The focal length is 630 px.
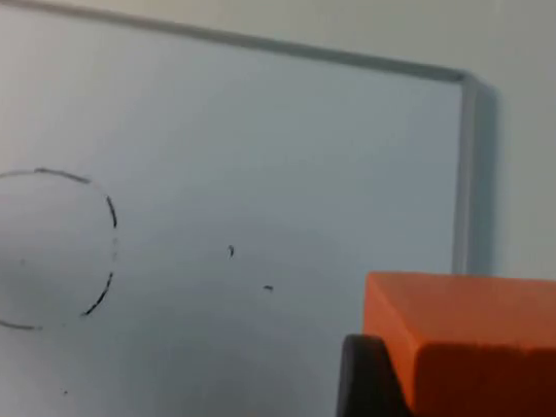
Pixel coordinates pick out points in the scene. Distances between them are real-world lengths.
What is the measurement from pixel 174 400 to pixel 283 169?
0.658 ft

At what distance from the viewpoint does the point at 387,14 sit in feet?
2.002

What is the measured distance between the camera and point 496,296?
4.72 inches

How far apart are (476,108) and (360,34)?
129mm

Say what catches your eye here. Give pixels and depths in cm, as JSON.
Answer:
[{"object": "circle", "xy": [32, 248], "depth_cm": 47.8}, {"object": "orange cube", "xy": [499, 345], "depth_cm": 9.2}]

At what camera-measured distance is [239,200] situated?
0.503m

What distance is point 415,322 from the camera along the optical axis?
0.332ft

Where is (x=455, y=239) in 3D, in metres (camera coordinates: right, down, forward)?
(0.139, 0.024, 0.493)

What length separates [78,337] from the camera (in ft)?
1.472

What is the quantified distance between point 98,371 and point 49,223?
0.124 m

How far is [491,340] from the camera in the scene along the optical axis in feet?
0.308

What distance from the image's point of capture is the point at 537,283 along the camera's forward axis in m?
0.132

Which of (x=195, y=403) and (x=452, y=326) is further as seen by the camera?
(x=195, y=403)

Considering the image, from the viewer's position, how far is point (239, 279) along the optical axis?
18.54 inches

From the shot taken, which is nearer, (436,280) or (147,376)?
(436,280)

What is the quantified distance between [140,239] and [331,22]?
0.928 feet

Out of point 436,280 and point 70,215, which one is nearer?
point 436,280

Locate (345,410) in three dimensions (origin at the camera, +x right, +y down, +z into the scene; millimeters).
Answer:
(9, 28, 87)
